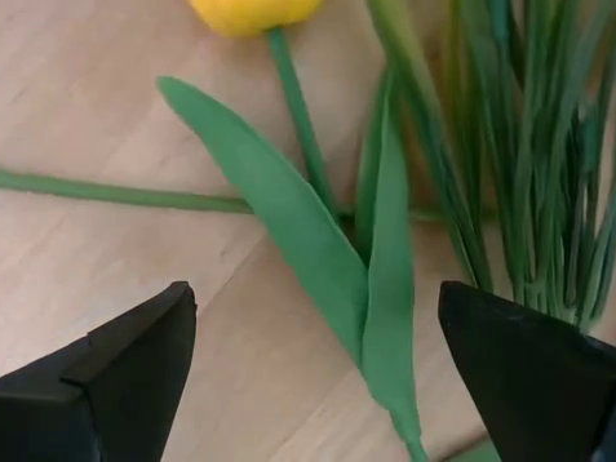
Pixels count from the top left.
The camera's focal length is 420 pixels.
From the lens, the yellow tulip is about 95 mm away.
For the tool tip to get to the green stem at pixel column 279, row 47, move it 10 mm to the left, 64 mm up and 22 mm forward.
In its own frame, the gripper should go toward the yellow tulip by 20 mm to the left and 68 mm up.
